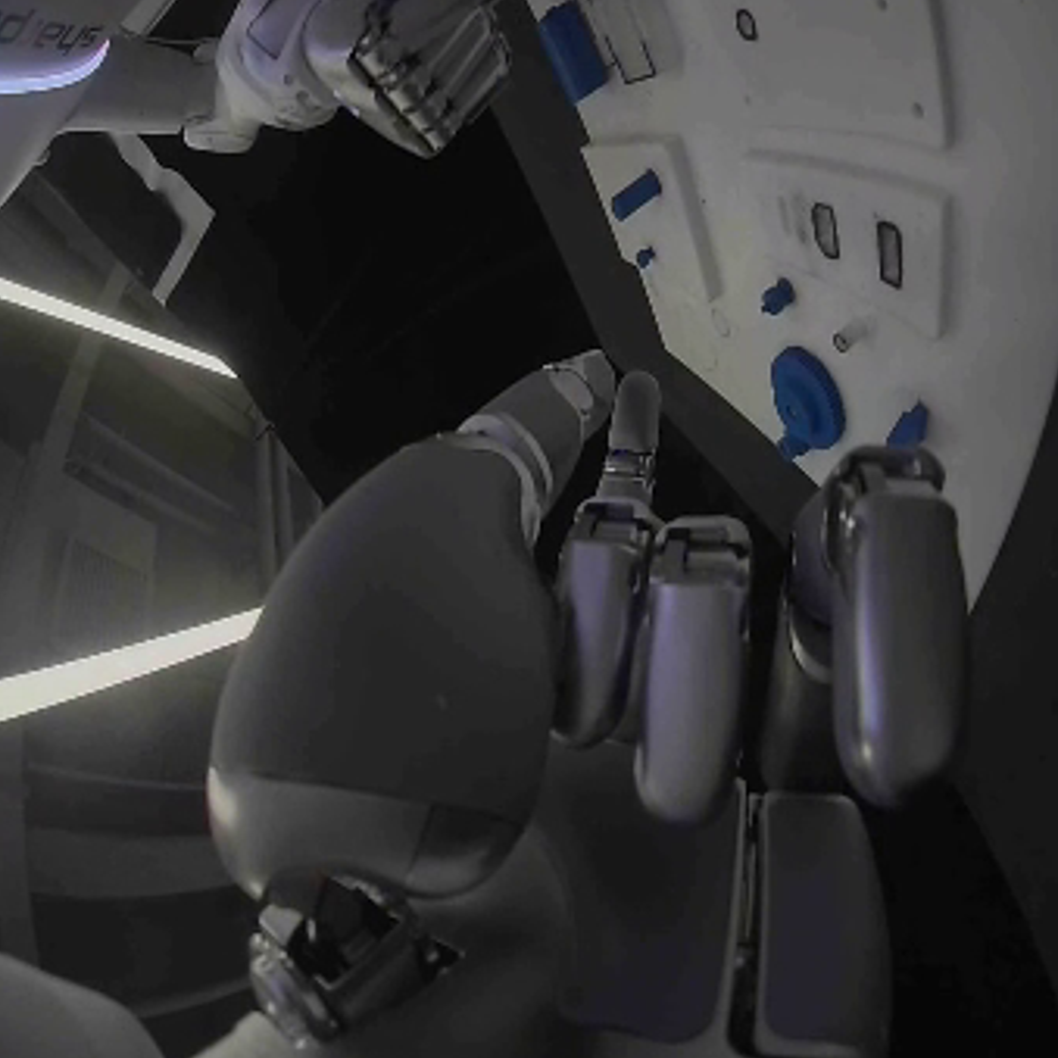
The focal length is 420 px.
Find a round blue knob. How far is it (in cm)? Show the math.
Location: (809, 401)
Edges: (796, 349), (819, 446)
Span in pixels = √((819 - 796)² + (446 - 349)²) = 100 px
True span ≈ 5.6 cm
Depth = focal length · true span / span in pixels = 420 · 5.6 / 100 = 23.5 cm
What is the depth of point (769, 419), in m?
0.326
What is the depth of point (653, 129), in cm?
25.7
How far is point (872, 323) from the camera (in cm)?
16.4
